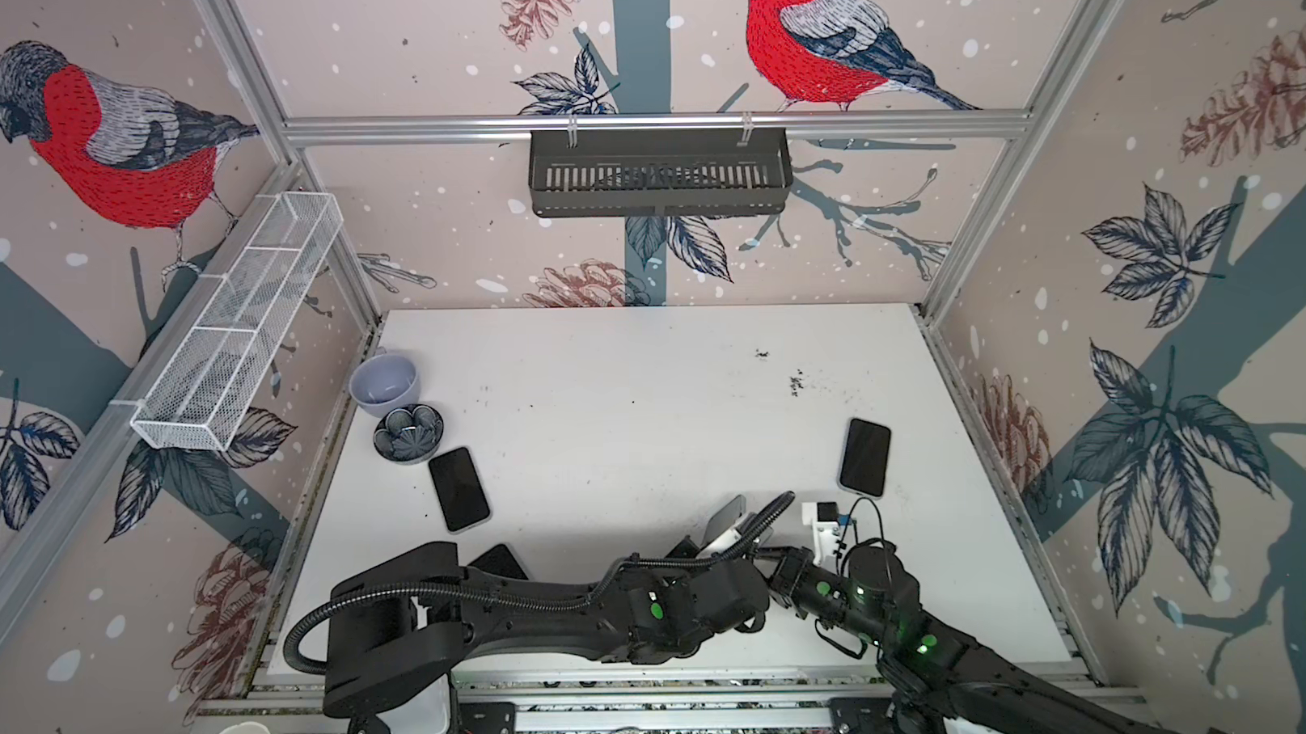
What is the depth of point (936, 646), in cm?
63.3
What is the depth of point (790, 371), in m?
1.15
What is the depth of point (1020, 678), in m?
0.57
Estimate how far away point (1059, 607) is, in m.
0.90
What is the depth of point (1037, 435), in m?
0.96
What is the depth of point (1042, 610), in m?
0.85
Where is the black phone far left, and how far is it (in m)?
(464, 503), 0.958 m
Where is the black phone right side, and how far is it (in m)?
(874, 439), 1.052 m
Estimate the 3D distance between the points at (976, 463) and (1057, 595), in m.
0.22
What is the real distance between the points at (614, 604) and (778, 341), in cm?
79.6
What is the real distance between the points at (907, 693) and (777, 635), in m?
0.22
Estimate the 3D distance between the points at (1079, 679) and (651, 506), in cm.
63.7
